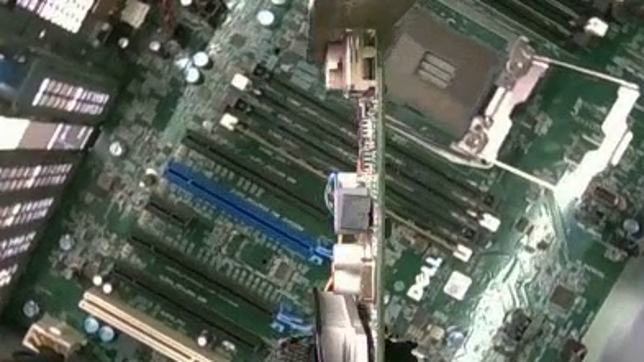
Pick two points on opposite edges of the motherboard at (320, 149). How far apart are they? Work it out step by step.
True size ≈ 29.6 cm
Endpoints: (113, 35), (600, 303)
Size in pixels = √((600 - 113)² + (303 - 35)²) = 556 px
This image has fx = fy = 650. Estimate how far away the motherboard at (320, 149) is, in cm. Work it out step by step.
Distance = focal length × true size / size in pixels = 650 × 29.6 / 556 = 34.6 cm
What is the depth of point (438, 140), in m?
0.34
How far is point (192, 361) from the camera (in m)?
0.34
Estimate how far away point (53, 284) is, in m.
0.35
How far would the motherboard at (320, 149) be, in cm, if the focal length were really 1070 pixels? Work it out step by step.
Distance = focal length × true size / size in pixels = 1070 × 29.6 / 556 = 57.0 cm
